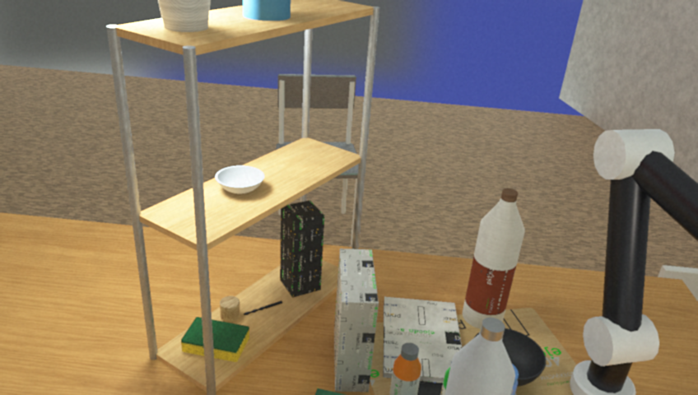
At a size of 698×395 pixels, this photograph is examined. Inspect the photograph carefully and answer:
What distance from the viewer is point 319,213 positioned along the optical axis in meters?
1.209

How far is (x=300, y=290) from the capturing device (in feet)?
4.157

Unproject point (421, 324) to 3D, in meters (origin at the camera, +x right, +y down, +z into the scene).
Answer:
(0.152, 0.268, 1.214)

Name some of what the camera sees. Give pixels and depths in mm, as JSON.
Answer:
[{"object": "bowl", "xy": [239, 178], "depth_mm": 1073}, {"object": "box", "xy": [301, 248], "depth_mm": 1214}, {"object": "bottle", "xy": [494, 261], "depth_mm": 1152}, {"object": "cylinder", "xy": [230, 309], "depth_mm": 1165}]

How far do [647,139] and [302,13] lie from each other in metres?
0.608

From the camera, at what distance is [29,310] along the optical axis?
1192 mm

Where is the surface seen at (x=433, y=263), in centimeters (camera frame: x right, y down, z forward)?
(21.1, 16.6, 144.1)

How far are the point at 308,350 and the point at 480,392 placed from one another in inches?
17.82

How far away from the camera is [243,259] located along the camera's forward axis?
1.403m

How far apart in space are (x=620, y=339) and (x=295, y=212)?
0.651 meters

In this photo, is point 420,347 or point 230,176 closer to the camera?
point 230,176

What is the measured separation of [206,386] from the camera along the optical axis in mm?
1030

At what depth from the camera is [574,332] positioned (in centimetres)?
124.4

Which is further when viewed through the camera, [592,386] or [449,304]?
[449,304]

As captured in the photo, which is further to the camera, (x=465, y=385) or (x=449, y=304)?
(x=449, y=304)

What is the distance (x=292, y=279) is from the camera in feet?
4.080

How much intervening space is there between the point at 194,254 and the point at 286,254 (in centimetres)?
28.6

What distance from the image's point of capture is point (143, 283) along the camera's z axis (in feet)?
3.310
